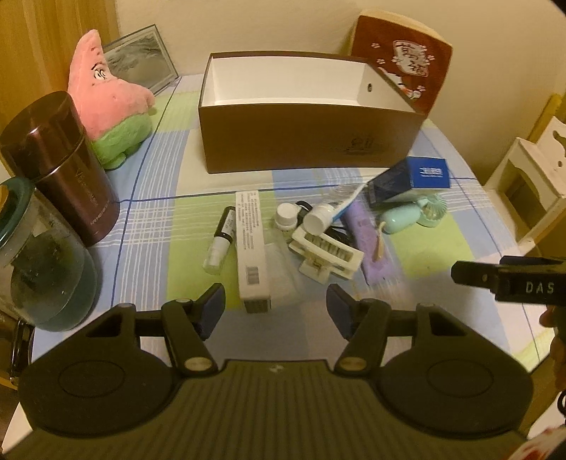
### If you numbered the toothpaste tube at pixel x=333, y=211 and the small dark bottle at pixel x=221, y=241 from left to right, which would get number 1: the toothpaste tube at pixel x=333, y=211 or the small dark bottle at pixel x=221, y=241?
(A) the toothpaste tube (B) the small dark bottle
(B) the small dark bottle

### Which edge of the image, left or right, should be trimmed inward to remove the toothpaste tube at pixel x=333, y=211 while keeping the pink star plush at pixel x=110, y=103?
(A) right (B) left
(A) right

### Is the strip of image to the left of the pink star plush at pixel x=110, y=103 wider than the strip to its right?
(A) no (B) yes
(A) no

